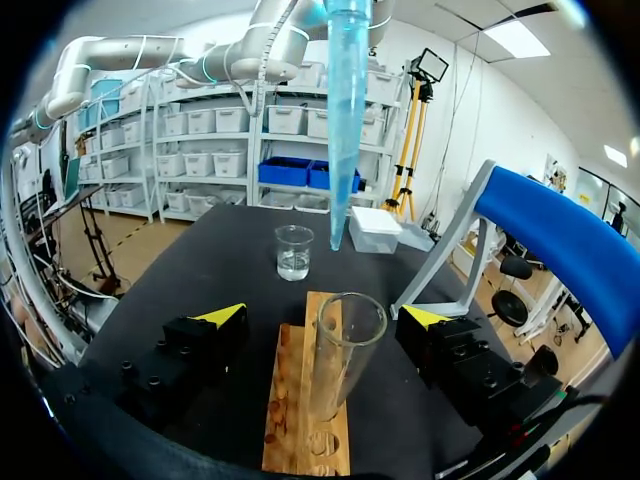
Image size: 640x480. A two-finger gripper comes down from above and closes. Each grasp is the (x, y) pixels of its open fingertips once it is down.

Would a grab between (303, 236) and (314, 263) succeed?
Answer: Yes

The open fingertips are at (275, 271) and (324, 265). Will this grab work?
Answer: No

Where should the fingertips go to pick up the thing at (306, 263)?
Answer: [[268, 247], [317, 250]]

